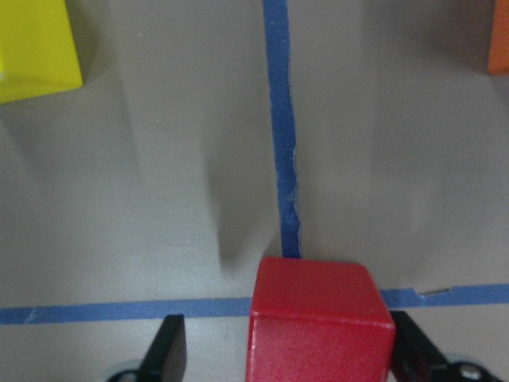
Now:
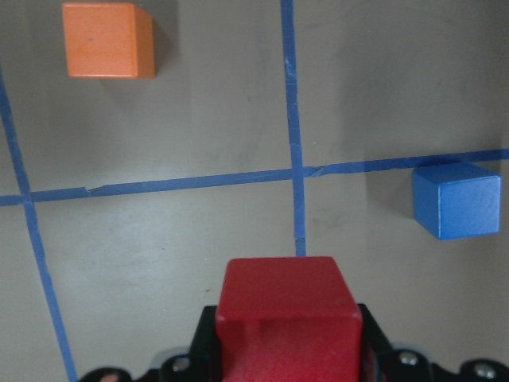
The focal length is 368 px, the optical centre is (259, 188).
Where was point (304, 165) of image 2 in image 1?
out of view
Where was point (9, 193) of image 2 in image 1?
hidden
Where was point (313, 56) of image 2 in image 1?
out of view
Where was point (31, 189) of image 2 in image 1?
hidden
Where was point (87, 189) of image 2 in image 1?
[418, 293]
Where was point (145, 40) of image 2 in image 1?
out of view
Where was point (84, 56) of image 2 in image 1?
out of view
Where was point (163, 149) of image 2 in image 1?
out of view
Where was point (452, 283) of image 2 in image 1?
out of view
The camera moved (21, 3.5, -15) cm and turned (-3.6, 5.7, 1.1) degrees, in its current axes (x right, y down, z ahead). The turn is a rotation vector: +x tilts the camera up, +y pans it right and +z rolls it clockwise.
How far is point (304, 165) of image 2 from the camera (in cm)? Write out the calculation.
Match in image 1: out of view, so can't triangulate
Depth by eye: about 32.5 cm
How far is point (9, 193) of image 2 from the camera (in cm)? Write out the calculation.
Match in image 1: hidden, so can't triangulate
Depth by eye: about 32.9 cm
